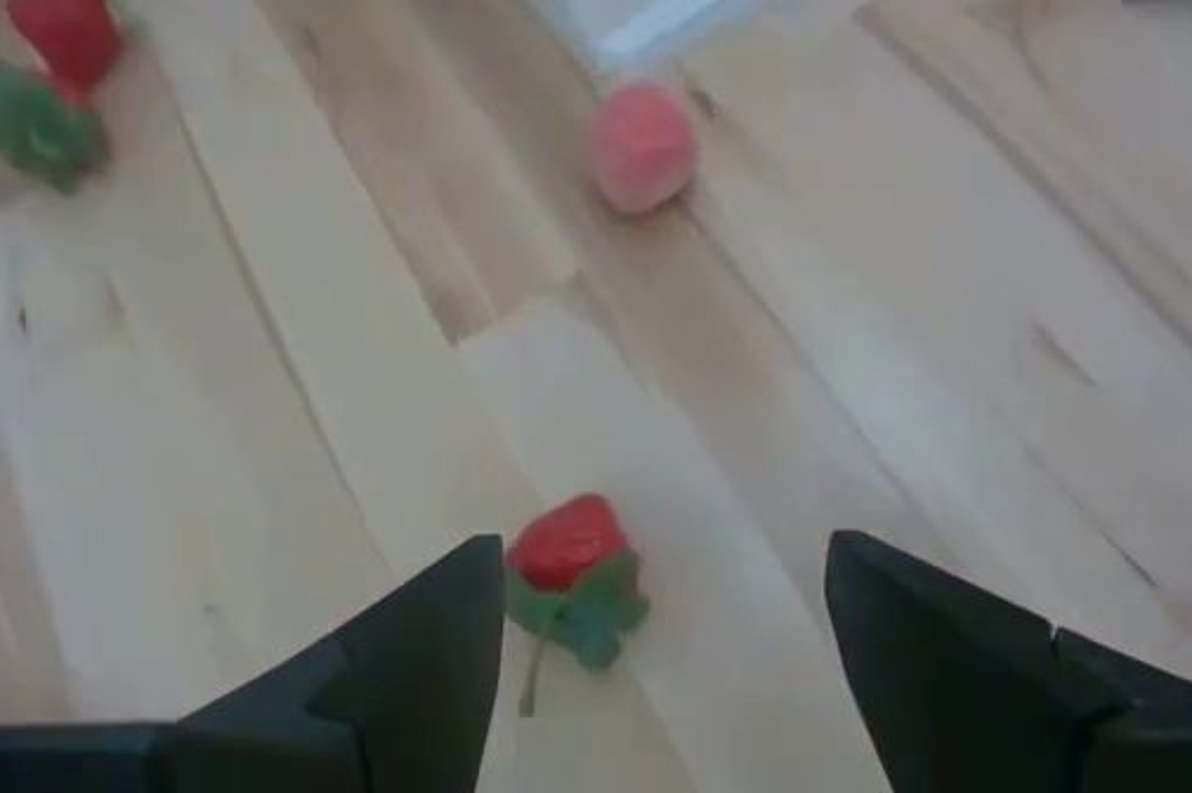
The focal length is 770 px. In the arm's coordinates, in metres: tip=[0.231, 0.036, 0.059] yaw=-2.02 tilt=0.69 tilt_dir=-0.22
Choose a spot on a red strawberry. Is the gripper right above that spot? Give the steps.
Red strawberry: pixel (574, 534)
Where the gripper would land: (701, 606)
Gap right in the image: about -0.025 m
Gap up in the image: about 0.013 m
Image right, in the arm's axes = (cos(yaw), sin(yaw)) = (cos(-2.02), sin(-2.02)) = (-0.434, -0.901)
Image up, in the arm's axes = (-sin(yaw), cos(yaw)) = (0.901, -0.434)
Move = gap right * image right + gap up * image up = -0.025 * (-0.434, -0.901) + 0.013 * (0.901, -0.434) = (0.023, 0.017) m
New position = tip + move = (0.231, 0.036) + (0.023, 0.017) = (0.254, 0.053) m
Length of the move = sqrt(0.023^2 + 0.017^2) = 0.029 m
Lined up (within 0.02 m)? 0.029 >= 0.02, so no
